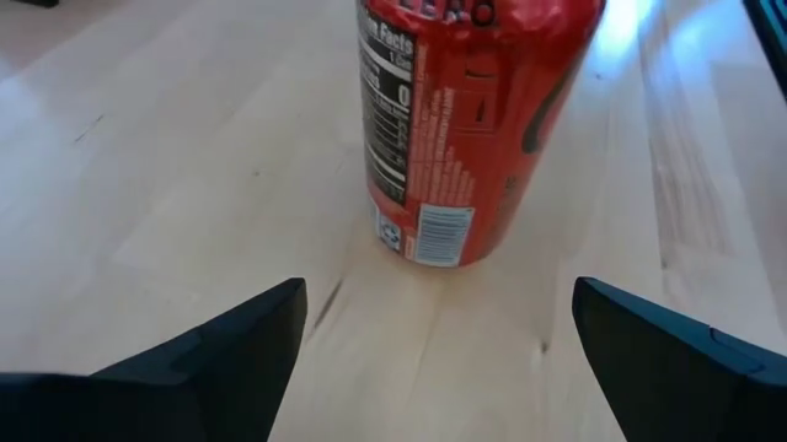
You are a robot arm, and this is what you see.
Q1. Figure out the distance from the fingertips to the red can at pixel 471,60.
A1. The fingertips are 6.0 cm from the red can at pixel 471,60.

